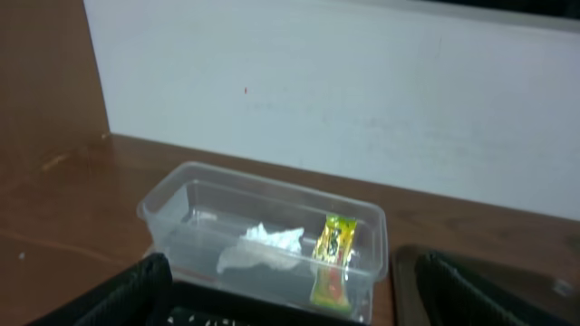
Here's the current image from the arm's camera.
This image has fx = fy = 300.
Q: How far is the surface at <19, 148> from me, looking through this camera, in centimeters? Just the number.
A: 53.3
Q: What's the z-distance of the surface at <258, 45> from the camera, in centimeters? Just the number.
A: 58.0
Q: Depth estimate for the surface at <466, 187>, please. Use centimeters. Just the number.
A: 65.0
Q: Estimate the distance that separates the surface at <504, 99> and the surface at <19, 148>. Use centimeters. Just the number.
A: 90.5
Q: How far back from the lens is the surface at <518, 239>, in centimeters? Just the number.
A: 56.7
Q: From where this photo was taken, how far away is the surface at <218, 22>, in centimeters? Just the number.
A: 57.1
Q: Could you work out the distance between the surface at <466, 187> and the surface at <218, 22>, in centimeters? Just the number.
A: 62.9
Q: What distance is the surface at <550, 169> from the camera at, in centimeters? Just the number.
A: 59.9
